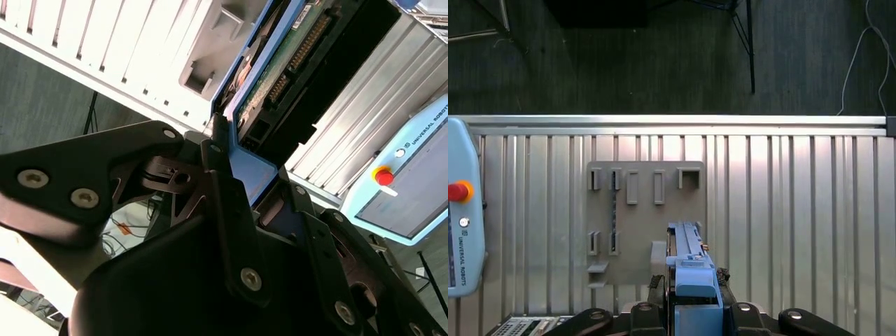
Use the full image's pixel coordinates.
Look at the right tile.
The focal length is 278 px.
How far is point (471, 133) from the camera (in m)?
0.480
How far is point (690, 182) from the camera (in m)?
0.490
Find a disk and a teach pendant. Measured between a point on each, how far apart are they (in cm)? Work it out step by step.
Disk: at (689, 261), depth ≈ 14.0 cm
Teach pendant: at (458, 232), depth ≈ 44.6 cm
Offset across the image ≈ 36.1 cm
Depth offset = 44.6 - 14.0 = 30.6 cm
Total distance = √(offset across the image² + depth offset²) = √(36.1² + 30.6²) = 47.3 cm
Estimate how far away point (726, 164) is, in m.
0.505
